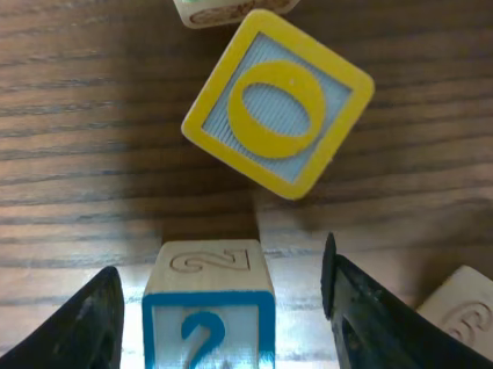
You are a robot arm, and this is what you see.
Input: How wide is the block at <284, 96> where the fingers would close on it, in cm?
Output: 2.9 cm wide.
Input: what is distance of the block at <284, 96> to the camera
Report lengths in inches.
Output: The block at <284, 96> sits about 2.9 in away.
